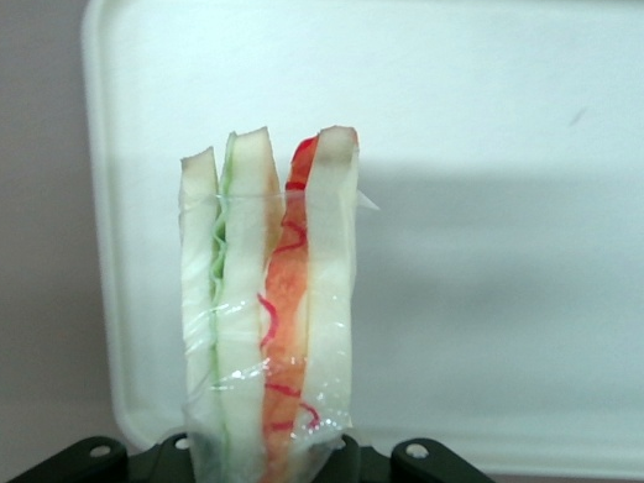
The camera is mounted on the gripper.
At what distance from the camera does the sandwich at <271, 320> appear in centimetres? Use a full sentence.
The distance from the camera to the sandwich at <271, 320> is 10.9 centimetres.
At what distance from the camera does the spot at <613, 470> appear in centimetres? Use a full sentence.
The distance from the camera to the spot at <613, 470> is 29.7 centimetres.
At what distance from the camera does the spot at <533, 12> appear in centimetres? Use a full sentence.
The distance from the camera to the spot at <533, 12> is 23.3 centimetres.
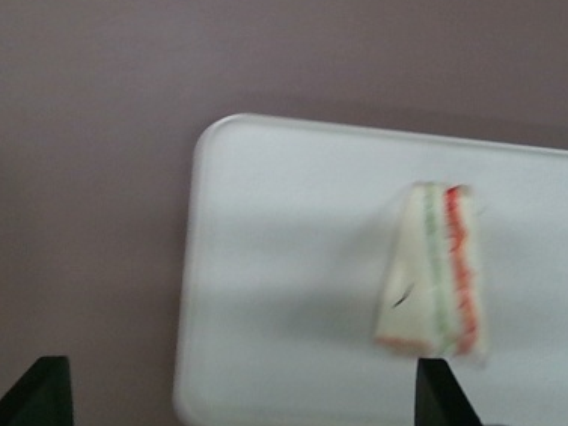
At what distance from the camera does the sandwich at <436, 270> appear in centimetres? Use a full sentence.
The distance from the camera to the sandwich at <436, 270> is 49.3 centimetres.
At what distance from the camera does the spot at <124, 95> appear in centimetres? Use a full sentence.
The distance from the camera to the spot at <124, 95> is 46.5 centimetres.
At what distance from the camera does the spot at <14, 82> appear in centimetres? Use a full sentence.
The distance from the camera to the spot at <14, 82> is 46.0 centimetres.
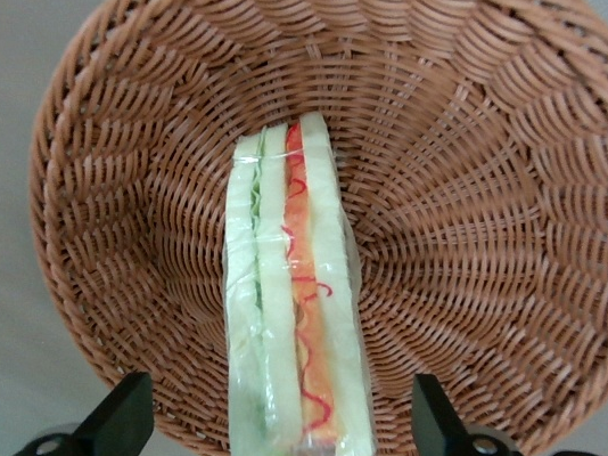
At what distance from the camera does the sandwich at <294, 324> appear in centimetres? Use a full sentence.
The distance from the camera to the sandwich at <294, 324> is 16.1 centimetres.
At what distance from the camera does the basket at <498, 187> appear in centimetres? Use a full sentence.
The distance from the camera to the basket at <498, 187> is 21.6 centimetres.
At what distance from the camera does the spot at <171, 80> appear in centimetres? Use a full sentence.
The distance from the camera to the spot at <171, 80> is 21.3 centimetres.
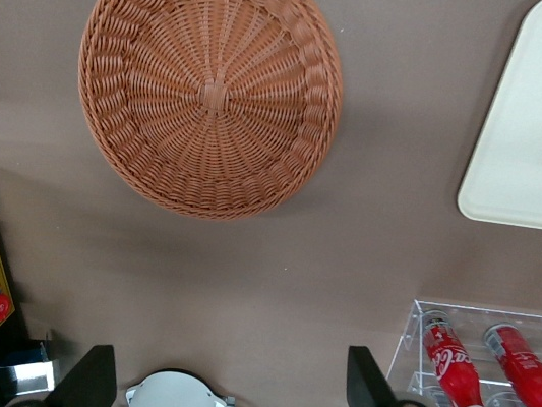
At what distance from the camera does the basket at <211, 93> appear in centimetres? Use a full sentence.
The distance from the camera to the basket at <211, 93> is 48.3 centimetres.
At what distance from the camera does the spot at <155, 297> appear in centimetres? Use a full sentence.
The distance from the camera to the spot at <155, 297> is 63.1 centimetres.
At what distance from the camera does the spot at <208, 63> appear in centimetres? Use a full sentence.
The distance from the camera to the spot at <208, 63> is 47.2 centimetres.
